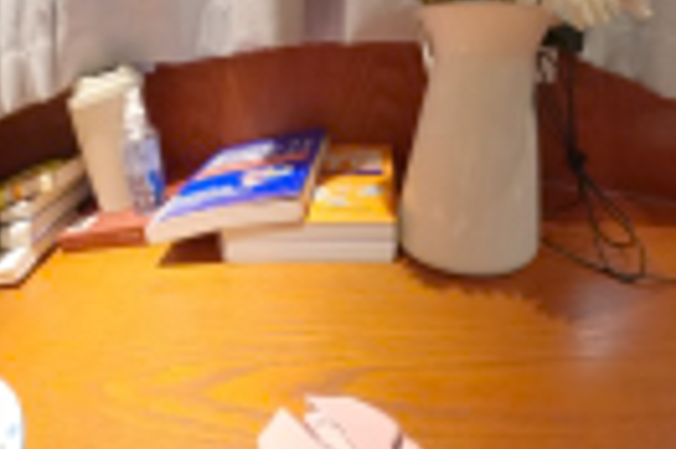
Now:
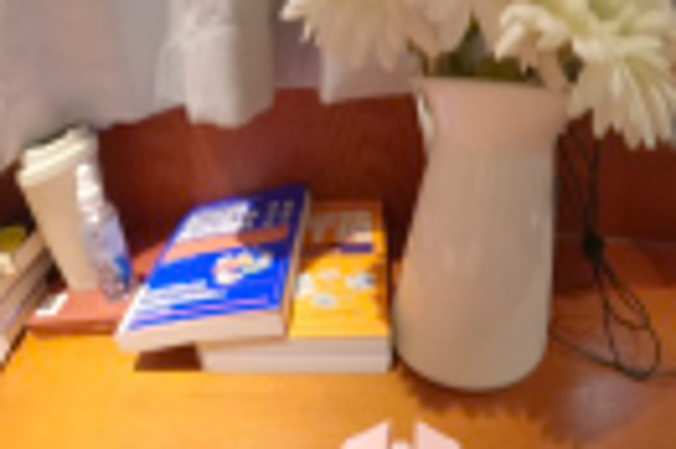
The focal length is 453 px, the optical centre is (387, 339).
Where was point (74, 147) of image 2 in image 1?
[124, 78]
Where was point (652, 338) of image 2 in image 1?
[640, 258]
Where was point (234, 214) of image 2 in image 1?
[260, 148]
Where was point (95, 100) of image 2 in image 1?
[145, 43]
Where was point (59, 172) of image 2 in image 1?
[109, 96]
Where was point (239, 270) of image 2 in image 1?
[263, 177]
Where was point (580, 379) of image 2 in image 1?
[572, 278]
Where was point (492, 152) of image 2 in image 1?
[479, 56]
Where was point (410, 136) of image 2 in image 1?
[415, 82]
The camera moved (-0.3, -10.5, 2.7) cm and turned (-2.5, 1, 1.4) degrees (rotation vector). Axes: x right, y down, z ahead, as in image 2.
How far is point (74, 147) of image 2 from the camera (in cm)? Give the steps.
In image 1: (124, 78)
Lens distortion: too large to triangulate
Depth by eye: about 29.9 cm
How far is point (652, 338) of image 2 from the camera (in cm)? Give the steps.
In image 1: (640, 258)
Lens distortion: too large to triangulate
Depth by eye: about 37.8 cm
